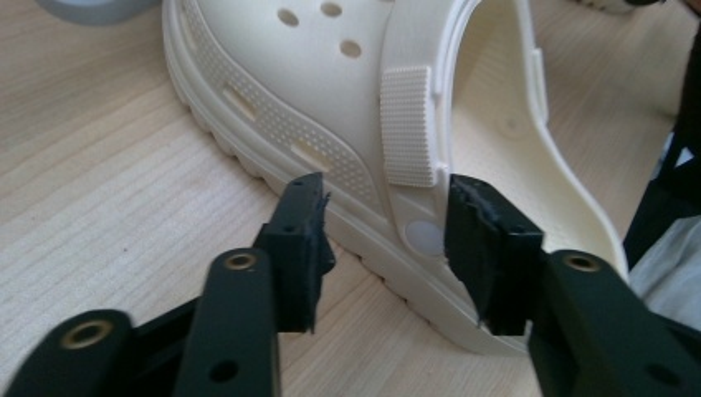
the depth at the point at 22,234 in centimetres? 13
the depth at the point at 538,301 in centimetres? 8
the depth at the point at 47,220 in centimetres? 14
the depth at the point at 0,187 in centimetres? 14
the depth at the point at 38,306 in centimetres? 13
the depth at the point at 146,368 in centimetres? 6
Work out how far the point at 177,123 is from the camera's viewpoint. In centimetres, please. 17
